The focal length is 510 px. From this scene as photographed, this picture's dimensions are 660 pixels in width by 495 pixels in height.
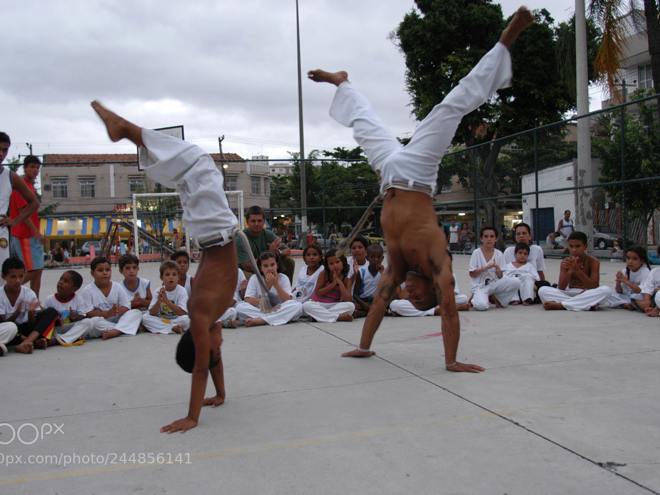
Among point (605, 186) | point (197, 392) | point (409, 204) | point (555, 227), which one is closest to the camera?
point (197, 392)

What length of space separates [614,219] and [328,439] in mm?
11147

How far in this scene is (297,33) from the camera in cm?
2242

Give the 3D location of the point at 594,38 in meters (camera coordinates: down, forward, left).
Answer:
(-7.57, 18.58, -9.56)

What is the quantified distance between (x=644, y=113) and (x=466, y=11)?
12071 millimetres

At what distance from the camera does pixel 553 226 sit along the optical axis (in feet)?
42.9

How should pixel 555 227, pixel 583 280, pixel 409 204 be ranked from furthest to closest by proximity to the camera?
pixel 555 227, pixel 583 280, pixel 409 204

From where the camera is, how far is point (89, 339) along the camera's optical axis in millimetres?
5075

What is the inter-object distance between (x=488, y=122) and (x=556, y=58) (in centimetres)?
805

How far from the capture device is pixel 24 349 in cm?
438

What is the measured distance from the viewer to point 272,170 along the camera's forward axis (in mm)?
69059

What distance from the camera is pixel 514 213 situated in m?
16.5

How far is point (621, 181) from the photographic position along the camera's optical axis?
30.4 ft

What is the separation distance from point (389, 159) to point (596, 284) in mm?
4015

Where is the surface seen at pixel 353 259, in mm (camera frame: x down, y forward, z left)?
(145, 6229, -290)

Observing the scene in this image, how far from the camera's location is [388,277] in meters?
3.64

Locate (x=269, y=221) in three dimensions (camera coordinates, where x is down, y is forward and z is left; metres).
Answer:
(-0.75, 14.64, 1.74)

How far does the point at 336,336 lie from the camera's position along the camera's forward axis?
489cm

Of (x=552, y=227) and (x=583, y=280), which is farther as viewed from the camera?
(x=552, y=227)

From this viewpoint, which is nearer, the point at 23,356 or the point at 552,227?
the point at 23,356

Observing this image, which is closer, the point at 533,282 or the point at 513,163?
the point at 533,282

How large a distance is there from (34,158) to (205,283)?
4.22m

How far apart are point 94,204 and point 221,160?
79.6 ft
